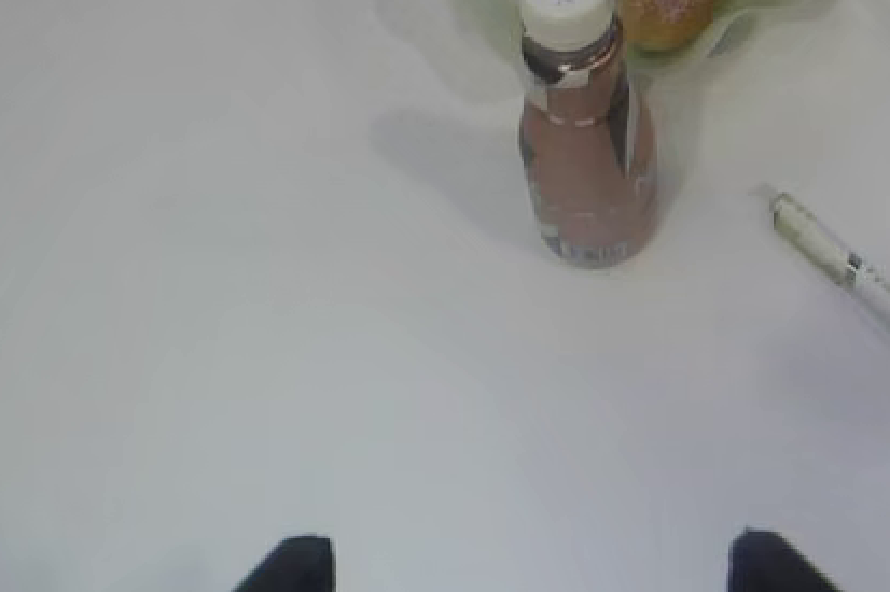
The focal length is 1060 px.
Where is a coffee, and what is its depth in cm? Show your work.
Location: (582, 132)
Opposite edges: (521, 112), (646, 103)
Size in pixels = √((646 − 521)² + (112 − 103)²) = 125 px
Physical size ≈ 5.0 cm
Depth = focal length × physical size / size in pixels = 1060 × 5.0 / 125 = 42.4 cm
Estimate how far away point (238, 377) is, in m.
0.509
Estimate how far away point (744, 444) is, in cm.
45.7
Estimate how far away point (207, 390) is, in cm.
50.9
